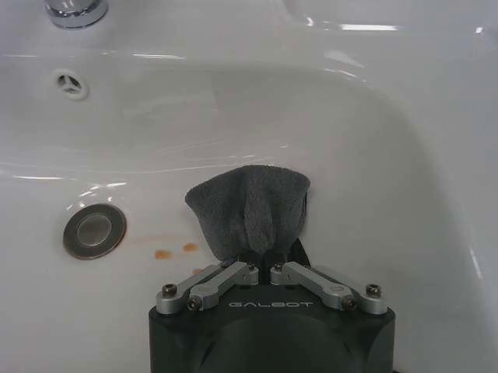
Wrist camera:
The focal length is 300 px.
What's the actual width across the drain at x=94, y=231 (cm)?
6.2 centimeters
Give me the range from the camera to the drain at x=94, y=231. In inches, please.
11.7 inches
